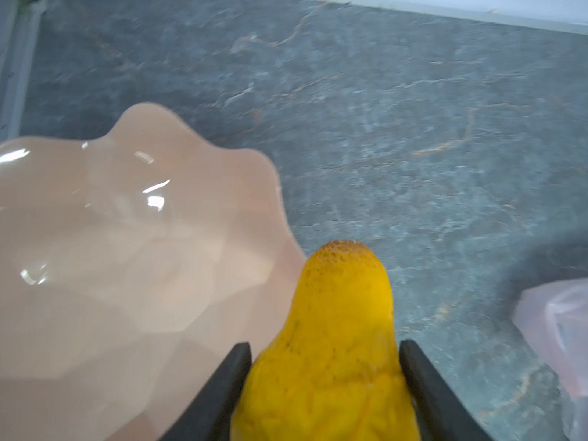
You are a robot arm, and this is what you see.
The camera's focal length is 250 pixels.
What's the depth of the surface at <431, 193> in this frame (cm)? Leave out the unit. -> 27.2
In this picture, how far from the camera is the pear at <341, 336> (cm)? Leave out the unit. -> 7.3
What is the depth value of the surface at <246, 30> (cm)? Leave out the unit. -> 29.9
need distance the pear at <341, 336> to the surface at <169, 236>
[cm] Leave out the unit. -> 21.6
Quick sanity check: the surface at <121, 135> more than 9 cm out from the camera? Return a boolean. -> True
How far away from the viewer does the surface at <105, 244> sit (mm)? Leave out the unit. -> 233
